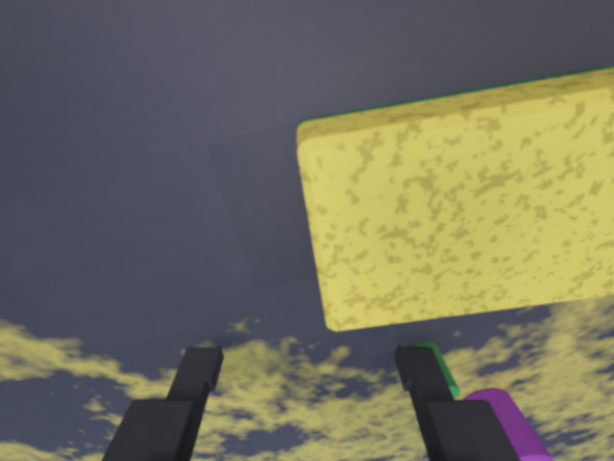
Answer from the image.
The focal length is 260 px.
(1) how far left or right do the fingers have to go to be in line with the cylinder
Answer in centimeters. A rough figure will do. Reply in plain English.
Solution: 12 cm right to line up with the cylinder.
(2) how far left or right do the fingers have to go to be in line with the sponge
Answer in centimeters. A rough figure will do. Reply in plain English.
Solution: 4 cm right to line up with the sponge.
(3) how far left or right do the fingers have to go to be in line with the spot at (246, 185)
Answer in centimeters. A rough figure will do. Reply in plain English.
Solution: 2 cm left to line up with the spot at (246, 185).
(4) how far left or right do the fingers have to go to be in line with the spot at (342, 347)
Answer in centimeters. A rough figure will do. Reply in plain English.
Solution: 2 cm right to line up with the spot at (342, 347).
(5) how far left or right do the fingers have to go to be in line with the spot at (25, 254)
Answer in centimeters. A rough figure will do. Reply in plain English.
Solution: 12 cm left to line up with the spot at (25, 254).
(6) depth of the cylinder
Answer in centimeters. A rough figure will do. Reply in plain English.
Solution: It's 15 cm away.
